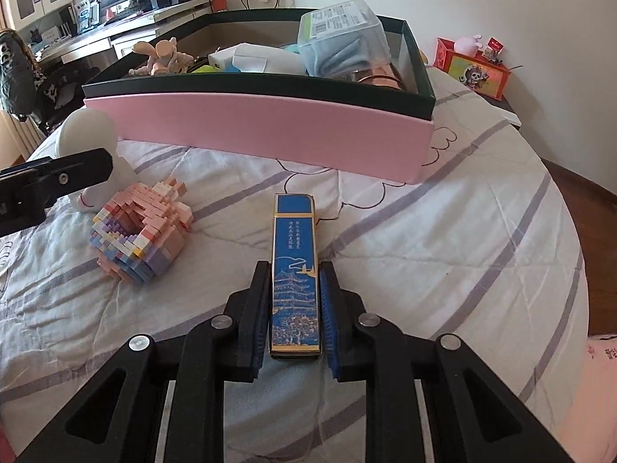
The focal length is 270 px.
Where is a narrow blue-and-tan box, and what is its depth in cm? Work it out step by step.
Location: (296, 296)
Endpoints: (272, 275), (317, 275)
Span in pixels = 317 - 272 = 45 px
True span ≈ 1.8 cm
Depth = focal length · true span / span in pixels = 270 · 1.8 / 45 = 10.8 cm
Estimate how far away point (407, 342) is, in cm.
7.0
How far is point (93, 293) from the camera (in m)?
0.11
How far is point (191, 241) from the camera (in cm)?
13.5
